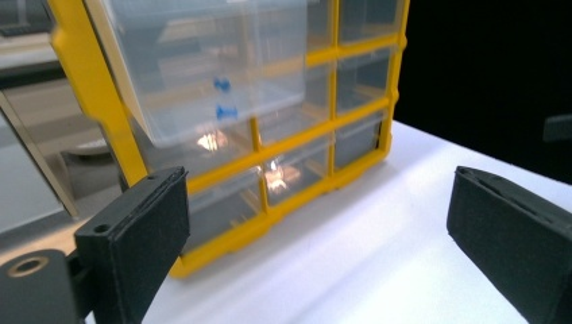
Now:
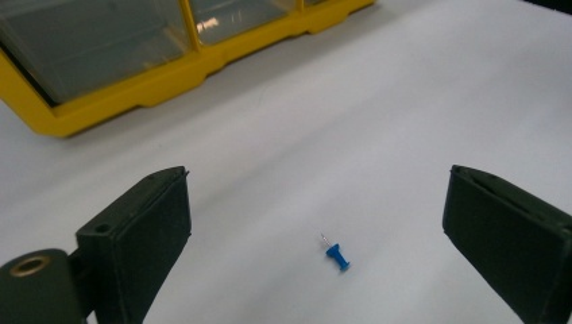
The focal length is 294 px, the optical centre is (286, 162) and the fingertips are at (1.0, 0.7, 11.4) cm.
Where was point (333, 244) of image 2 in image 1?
out of view
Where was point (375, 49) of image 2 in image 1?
[385, 201]
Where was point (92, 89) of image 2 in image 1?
[202, 244]
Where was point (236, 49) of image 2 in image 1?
[290, 208]
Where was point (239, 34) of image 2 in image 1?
[291, 196]
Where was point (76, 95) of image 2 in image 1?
[191, 248]
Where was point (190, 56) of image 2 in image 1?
[261, 215]
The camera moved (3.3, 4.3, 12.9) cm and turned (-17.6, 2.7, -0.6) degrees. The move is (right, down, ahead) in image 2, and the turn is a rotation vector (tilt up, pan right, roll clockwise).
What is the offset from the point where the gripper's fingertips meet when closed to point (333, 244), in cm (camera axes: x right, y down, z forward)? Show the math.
In image 1: out of view, so can't triangulate
Depth by eye ~ 17.3 cm
Right of the camera = (x - centre x) * depth / focal length = (333 - 286) * 17.3 / 294 = 2.8 cm
Down from the camera = (y - centre y) * depth / focal length = (244 - 162) * 17.3 / 294 = 4.8 cm
Offset = (right, down, depth) - fingertips = (2.8, 4.8, 17.3) - (1.0, 0.7, 11.4) = (1.8, 4.1, 5.9) cm
Between the fingers? no
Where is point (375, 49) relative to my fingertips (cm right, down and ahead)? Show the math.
In image 1: (385, 201)
Lens distortion: small
Corrected for the turn = (385, 201) rotated by (17.6, -2.7, 0.6) degrees = (370, 111)
Disparity in y = 111 - 49 = 62 px
Pixels from centre = 111 - 162 = -51 px
Depth = (focal length * move down - pixels from centre * move ahead) / disparity = (294 * 4.3 - (-51) * 12.9) / 62 = (1264.2 - (-657.9)) / 62 = 1922.1 / 62 = 31.0 cm
Right of the camera = (x - centre x) * depth / focal length = (375 - 286) * 31.0 / 294 = 9.4 cm
Down from the camera = (y - centre y) * depth / focal length = (49 - 162) * 31.0 / 294 = -11.9 cm
Offset = (right, down, depth) - fingertips = (9.4, -11.9, 31.0) - (1.0, 0.7, 11.4) = (8.4, -12.6, 19.6) cm
Between the fingers? no
